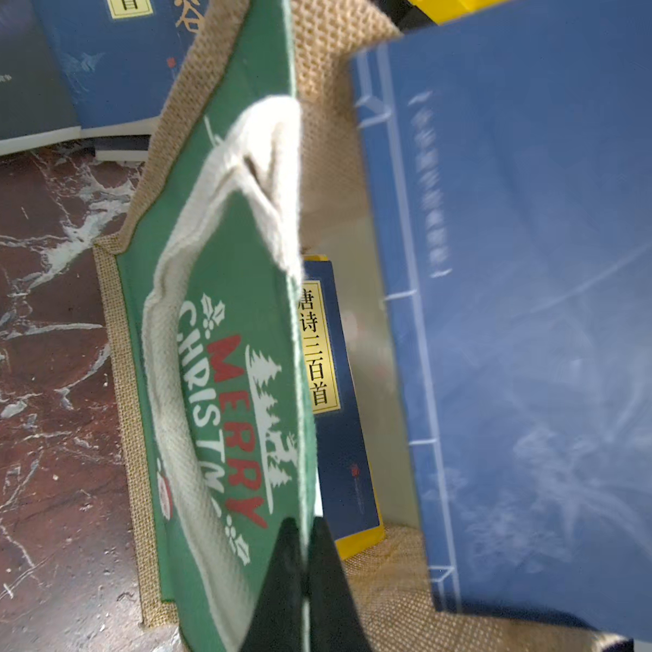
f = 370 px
Input: Is the large navy book at x=621, y=490 inside 2in of the manipulator's finger tips?
Output: no
